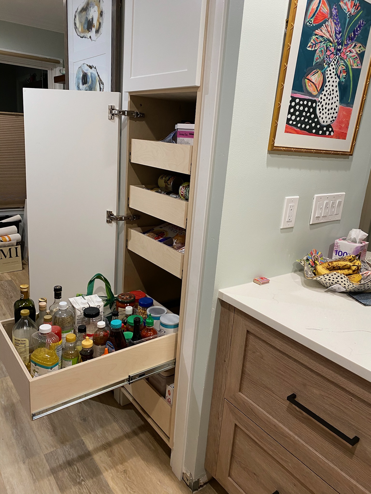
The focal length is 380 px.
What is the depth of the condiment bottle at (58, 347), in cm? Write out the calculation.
Edge pixels: (56, 325), (58, 369)
Real size ≈ 14.6 cm
Apparent size = √((58 − 56)² + (369 − 325)²) = 44 px
Depth = focal length × real size ÷ apparent size = 380 × 14.6 ÷ 44 = 126.1 cm
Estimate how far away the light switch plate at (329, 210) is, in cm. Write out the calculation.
Edge pixels: (312, 208), (342, 208)
Real size ≈ 12.7 cm
Apparent size = 342 − 312 = 30 px
Depth = focal length × real size ÷ apparent size = 380 × 12.7 ÷ 30 = 160.9 cm
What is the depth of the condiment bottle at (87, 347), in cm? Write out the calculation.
Edge pixels: (86, 336), (87, 360)
Real size ≈ 8.1 cm
Apparent size = √((87 − 86)² + (360 − 336)²) = 24 px
Depth = focal length × real size ÷ apparent size = 380 × 8.1 ÷ 24 = 128.2 cm
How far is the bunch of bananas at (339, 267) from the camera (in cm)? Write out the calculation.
Edge pixels: (315, 270), (360, 268)
Real size ≈ 17.0 cm
Apparent size = √((360 − 315)² + (270 − 268)²) = 45 px
Depth = focal length × real size ÷ apparent size = 380 × 17.0 ÷ 45 = 143.6 cm
